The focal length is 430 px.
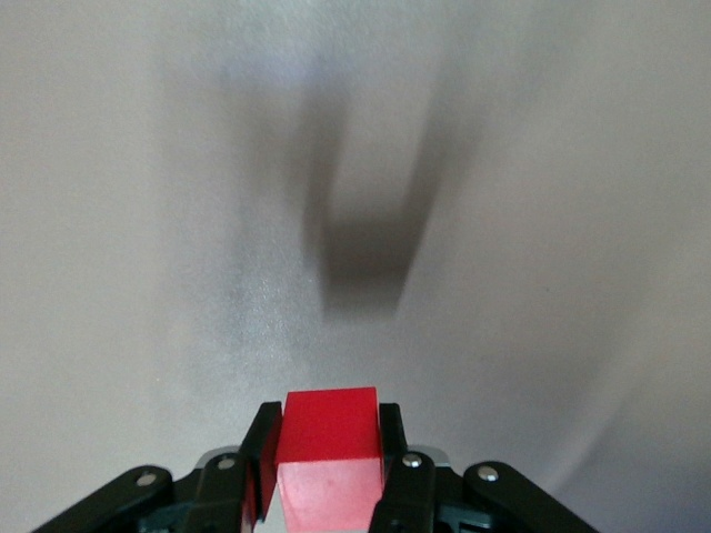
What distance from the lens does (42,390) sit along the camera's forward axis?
22.3 centimetres

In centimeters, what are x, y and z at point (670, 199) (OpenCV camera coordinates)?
(14.3, -3.2, 19.5)

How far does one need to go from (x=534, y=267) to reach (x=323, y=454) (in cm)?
13.3

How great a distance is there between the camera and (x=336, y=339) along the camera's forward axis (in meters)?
0.219

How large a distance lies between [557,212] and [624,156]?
0.036 meters

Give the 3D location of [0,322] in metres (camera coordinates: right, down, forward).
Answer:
(-0.170, 0.026, 0.202)

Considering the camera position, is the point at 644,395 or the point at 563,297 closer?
the point at 563,297

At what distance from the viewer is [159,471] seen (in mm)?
112

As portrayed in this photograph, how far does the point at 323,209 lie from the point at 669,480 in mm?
307

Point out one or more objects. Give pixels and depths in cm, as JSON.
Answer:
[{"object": "red cube", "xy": [330, 450], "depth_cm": 14.1}]

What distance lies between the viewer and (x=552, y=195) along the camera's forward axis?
0.191 metres

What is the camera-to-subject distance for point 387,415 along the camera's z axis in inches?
5.73

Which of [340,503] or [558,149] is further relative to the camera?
[558,149]

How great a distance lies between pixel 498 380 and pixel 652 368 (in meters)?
0.090

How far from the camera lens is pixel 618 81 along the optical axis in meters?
0.170

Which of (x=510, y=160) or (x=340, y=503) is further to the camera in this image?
(x=510, y=160)

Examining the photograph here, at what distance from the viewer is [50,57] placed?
15.3cm

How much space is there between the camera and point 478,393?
24.4 centimetres
